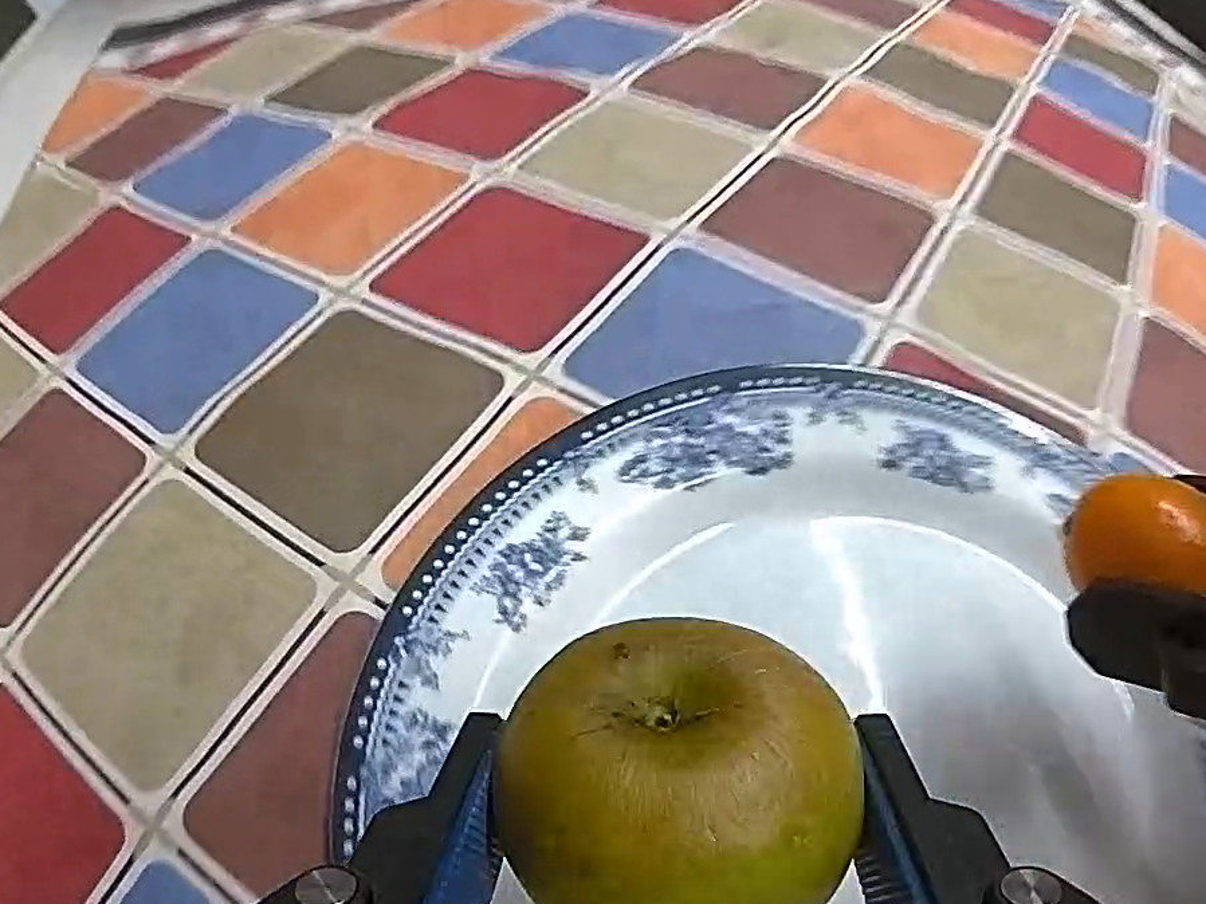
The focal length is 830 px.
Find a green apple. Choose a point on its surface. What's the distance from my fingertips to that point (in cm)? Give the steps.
Where the fingertips would meet: at (674, 739), depth ≈ 13.1 cm
Green apple: at (678, 794), depth ≈ 8.8 cm
Ahead = object depth − fingertip depth = 8.8 − 13.1 = -4.3 cm
Right of the fingertips ≈ 0.0 cm
Down from the fingertips ≈ -0.5 cm
Total distance = √(ahead² + right² + down²) = √((-4.3)² + 0.0² + (-0.5)²) = 4.3 cm
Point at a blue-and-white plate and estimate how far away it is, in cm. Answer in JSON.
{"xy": [954, 471], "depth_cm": 20.3}
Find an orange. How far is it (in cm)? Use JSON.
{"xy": [1154, 537], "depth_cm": 13.1}
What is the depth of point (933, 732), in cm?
17.2
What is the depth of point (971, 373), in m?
0.236
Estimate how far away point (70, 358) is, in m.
0.220
